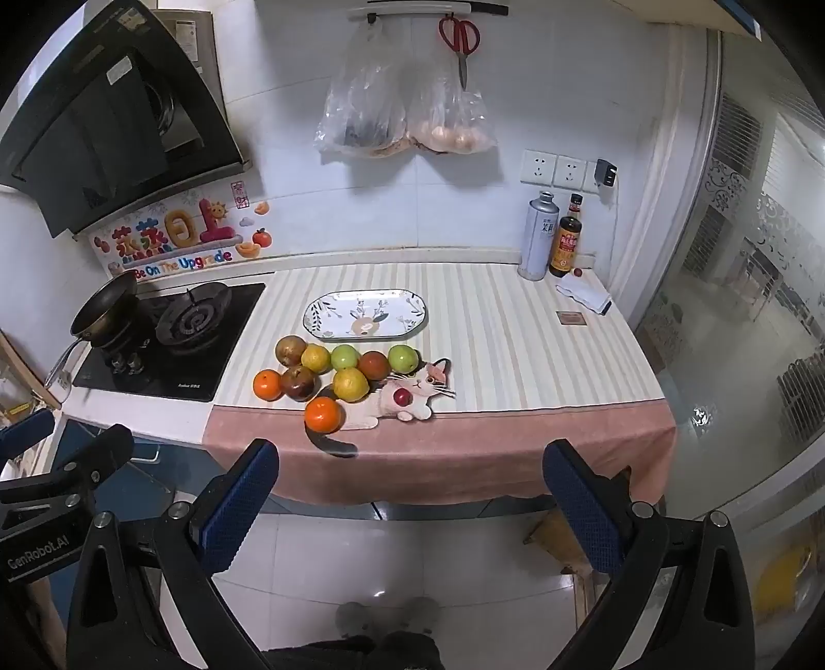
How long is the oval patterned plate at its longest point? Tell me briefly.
28.5 centimetres or so.
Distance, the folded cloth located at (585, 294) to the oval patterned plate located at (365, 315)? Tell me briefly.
Close to 57.4 centimetres.
